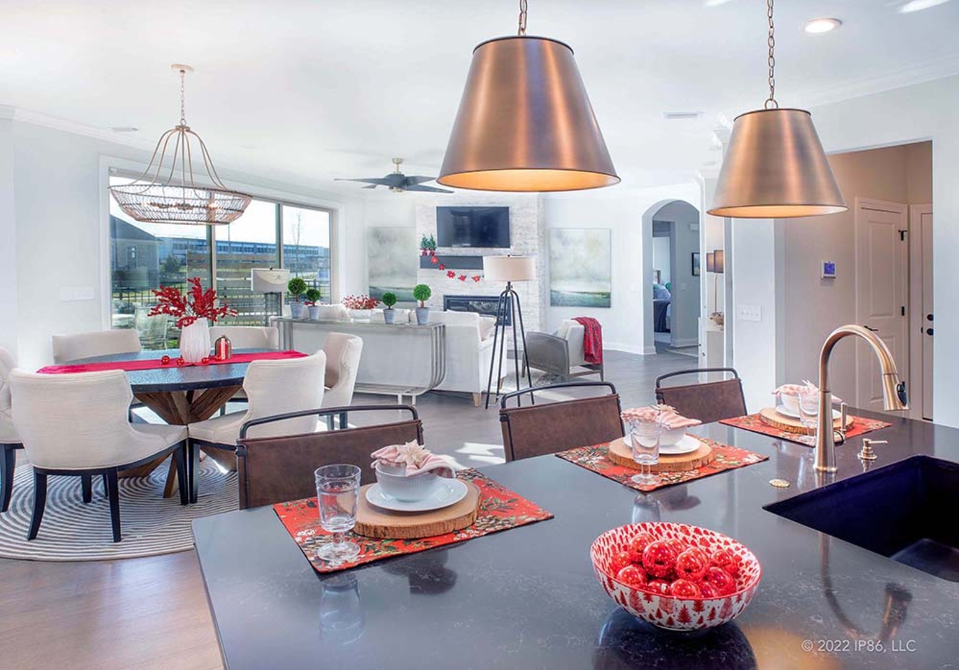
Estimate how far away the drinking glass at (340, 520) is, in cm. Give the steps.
Edges: (337, 464), (337, 564)
Real size ≈ 19.0 cm
Size in pixels = 564 - 464 = 100 px
Focal length ≈ 620 px
Distance from the camera = focal length * real size / size in pixels = 620 * 19.0 / 100 = 117.8 cm
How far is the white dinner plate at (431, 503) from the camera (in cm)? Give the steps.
Edges: (365, 499), (467, 491)
Real size ≈ 21.5 cm
Size in pixels = sqrt((467 - 365)^2 + (499 - 491)^2) = 102 px
Distance from the camera = focal length * real size / size in pixels = 620 * 21.5 / 102 = 130.7 cm
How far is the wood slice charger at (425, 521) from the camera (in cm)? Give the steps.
Edges: (356, 512), (478, 508)
Real size ≈ 23.9 cm
Size in pixels = sqrt((478 - 356)^2 + (512 - 508)^2) = 122 px
Distance from the camera = focal length * real size / size in pixels = 620 * 23.9 / 122 = 121.5 cm
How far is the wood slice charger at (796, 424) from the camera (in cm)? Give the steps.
Edges: (759, 413), (852, 423)
Real size ≈ 30.2 cm
Size in pixels = sqrt((852 - 759)^2 + (423 - 413)^2) = 94 px
Distance from the camera = focal length * real size / size in pixels = 620 * 30.2 / 94 = 199.2 cm
